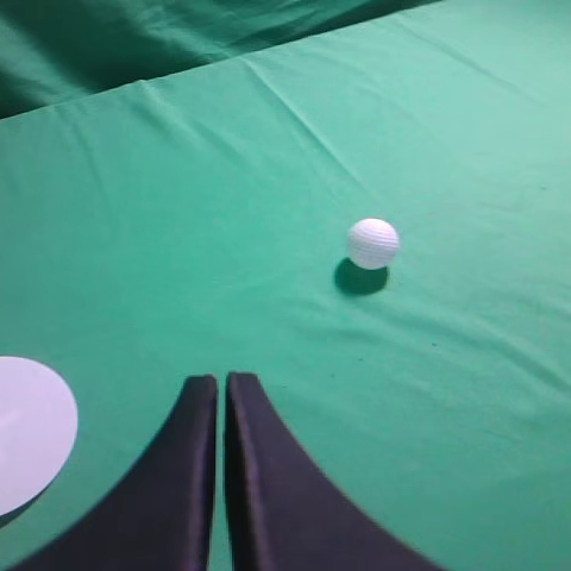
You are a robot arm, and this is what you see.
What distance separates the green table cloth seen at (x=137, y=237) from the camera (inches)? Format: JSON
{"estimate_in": 20.5}
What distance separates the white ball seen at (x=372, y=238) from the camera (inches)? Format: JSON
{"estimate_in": 17.5}
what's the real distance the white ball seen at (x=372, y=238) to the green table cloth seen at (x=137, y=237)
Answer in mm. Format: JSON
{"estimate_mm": 204}
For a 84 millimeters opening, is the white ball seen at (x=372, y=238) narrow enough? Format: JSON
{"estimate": true}
